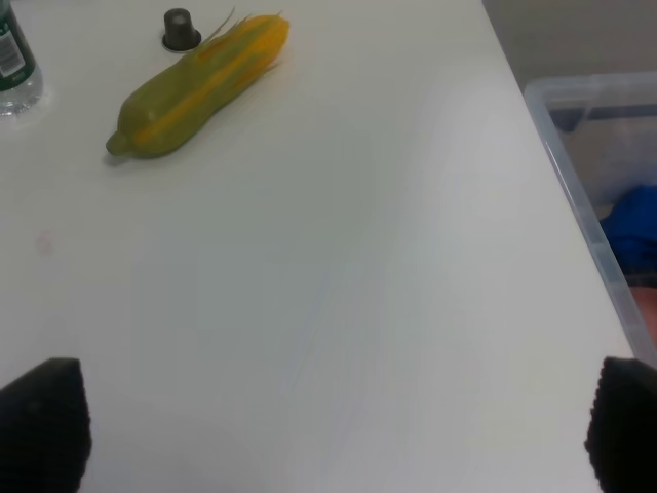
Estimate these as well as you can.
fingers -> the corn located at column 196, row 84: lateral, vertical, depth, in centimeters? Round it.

11 to the left, 1 up, 41 forward

